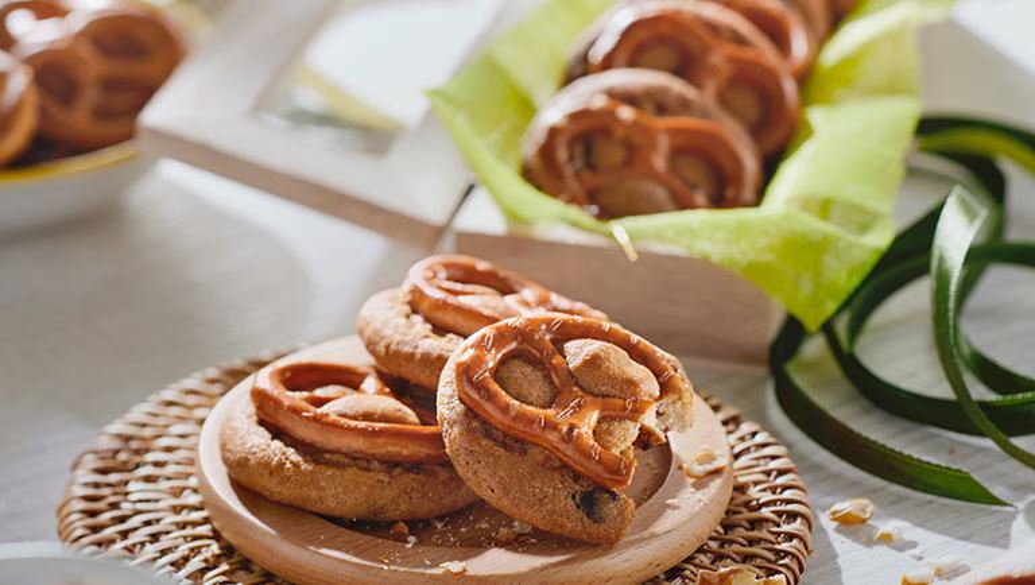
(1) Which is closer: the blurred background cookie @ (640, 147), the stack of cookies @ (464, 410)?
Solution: the stack of cookies
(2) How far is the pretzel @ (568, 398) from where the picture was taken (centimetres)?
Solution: ~48 cm
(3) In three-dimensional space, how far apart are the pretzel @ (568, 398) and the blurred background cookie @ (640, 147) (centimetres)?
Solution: ~19 cm
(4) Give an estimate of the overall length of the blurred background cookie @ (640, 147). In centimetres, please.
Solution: ~7 cm
